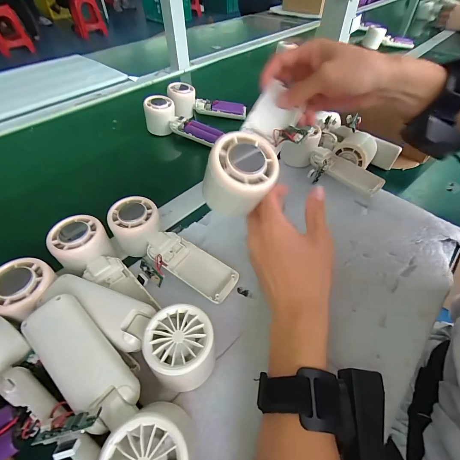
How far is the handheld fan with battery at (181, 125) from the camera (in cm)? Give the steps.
Endpoints: (143, 101), (212, 145)
True size ≈ 15.4 cm
Apparent size = √((212 - 143)² + (145 - 101)²) = 82 px
Focal length ≈ 270 px
Depth = focal length × true size / apparent size = 270 × 15.4 / 82 = 50.7 cm
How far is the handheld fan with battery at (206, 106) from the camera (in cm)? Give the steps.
Endpoints: (172, 100), (243, 104)
True size ≈ 14.6 cm
Apparent size = √((243 - 172)² + (104 - 100)²) = 71 px
Depth = focal length × true size / apparent size = 270 × 14.6 / 71 = 55.5 cm
